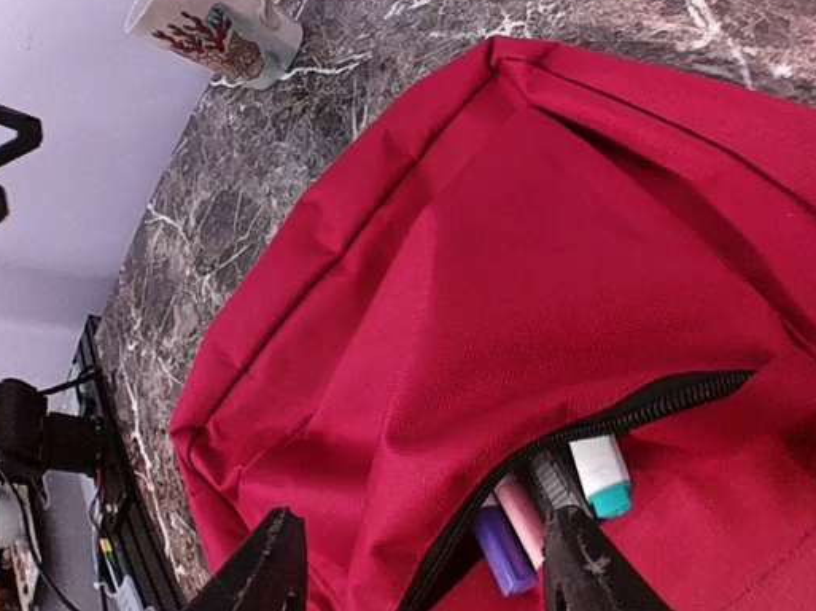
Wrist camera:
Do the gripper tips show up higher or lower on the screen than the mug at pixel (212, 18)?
lower
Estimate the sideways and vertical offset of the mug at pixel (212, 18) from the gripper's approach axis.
left: 16.8 centimetres, up: 9.3 centimetres
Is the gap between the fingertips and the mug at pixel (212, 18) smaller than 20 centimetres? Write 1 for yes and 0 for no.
0
